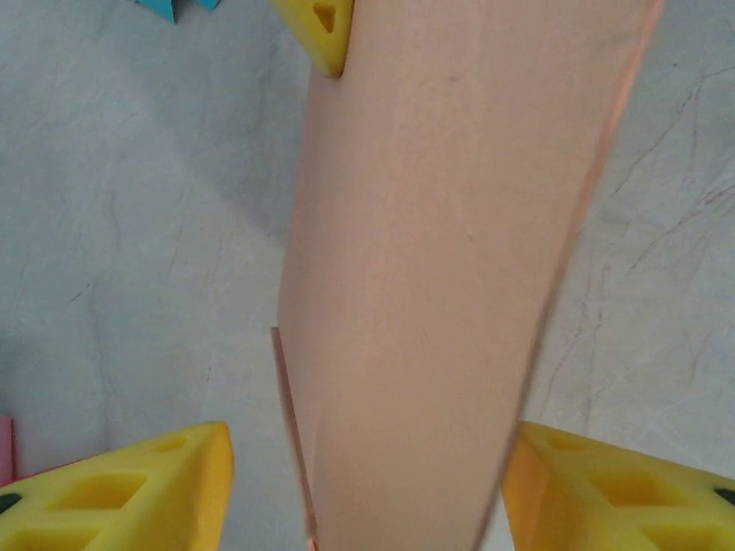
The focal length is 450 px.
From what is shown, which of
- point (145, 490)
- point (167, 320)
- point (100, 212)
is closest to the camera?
point (145, 490)

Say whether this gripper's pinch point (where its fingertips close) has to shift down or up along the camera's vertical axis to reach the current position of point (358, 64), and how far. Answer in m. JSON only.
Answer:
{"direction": "up", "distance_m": 0.082}

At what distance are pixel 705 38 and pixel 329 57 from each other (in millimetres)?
166

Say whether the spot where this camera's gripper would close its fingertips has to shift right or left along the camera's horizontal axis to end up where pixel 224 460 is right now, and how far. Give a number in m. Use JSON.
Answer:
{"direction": "left", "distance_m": 0.028}

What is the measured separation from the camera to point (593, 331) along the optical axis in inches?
6.96

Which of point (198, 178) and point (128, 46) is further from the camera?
point (128, 46)

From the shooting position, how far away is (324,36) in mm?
103

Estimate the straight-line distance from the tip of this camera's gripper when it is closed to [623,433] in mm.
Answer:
126

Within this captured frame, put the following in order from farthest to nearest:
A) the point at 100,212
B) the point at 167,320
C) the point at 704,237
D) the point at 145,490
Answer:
the point at 100,212, the point at 167,320, the point at 704,237, the point at 145,490

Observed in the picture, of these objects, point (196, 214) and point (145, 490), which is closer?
point (145, 490)

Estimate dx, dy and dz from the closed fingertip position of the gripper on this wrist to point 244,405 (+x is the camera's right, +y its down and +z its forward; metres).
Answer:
(-0.060, 0.030, 0.135)

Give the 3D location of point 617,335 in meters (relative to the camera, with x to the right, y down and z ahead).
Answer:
(0.099, 0.023, 0.174)

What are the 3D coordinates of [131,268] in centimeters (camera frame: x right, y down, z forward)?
(-13.8, -0.5, 26.9)

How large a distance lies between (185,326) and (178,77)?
15.6 cm

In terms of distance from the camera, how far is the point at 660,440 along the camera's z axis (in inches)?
6.45

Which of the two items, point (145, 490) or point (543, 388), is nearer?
point (145, 490)

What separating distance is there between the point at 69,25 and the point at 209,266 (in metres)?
0.23

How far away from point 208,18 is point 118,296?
0.589ft

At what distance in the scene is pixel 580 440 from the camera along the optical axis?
0.260 feet

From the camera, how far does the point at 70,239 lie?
0.29m

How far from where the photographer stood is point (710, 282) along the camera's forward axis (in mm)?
165

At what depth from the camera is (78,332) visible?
0.28m

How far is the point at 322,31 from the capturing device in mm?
102

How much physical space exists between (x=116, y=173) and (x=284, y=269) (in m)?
0.15

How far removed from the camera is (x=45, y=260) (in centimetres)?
29.8

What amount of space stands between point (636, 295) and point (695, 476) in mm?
122

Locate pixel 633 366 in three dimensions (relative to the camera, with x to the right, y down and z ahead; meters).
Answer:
(0.104, 0.034, 0.170)
